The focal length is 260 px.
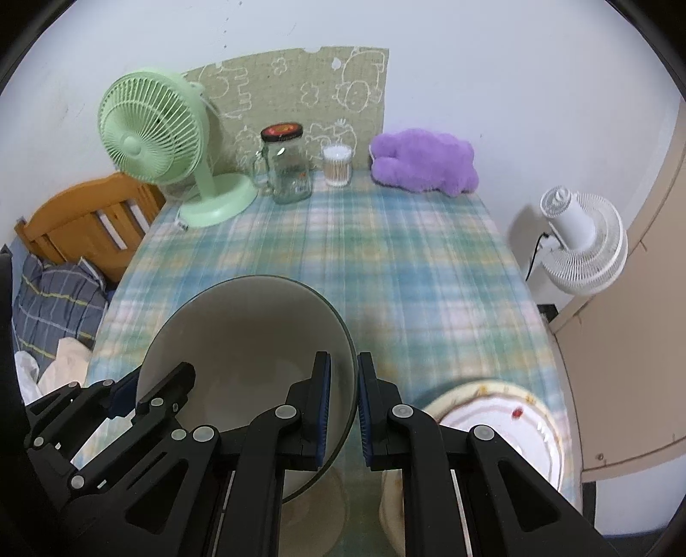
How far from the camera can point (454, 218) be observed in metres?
0.440

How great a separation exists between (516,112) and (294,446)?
679 millimetres

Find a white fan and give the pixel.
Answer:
(579, 240)

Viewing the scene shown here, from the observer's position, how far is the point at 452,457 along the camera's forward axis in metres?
0.063

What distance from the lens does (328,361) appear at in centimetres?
11.2

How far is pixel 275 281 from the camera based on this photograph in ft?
0.491

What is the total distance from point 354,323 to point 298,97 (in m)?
0.436

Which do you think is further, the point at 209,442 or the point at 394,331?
the point at 394,331

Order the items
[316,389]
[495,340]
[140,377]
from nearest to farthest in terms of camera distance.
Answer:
[316,389]
[140,377]
[495,340]

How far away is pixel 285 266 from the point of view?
1.224 feet

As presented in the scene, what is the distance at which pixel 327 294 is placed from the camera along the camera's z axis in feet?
1.133

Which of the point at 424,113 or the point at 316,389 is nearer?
the point at 316,389

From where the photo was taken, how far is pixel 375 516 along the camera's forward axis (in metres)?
0.191

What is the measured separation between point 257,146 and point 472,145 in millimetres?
477

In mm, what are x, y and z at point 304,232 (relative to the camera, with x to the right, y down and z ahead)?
(-59, -99, 415)

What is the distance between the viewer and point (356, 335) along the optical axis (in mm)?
311

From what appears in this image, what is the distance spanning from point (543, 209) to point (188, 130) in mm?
700

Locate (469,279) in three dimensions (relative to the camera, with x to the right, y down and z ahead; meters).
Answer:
(0.190, -0.021, 0.359)
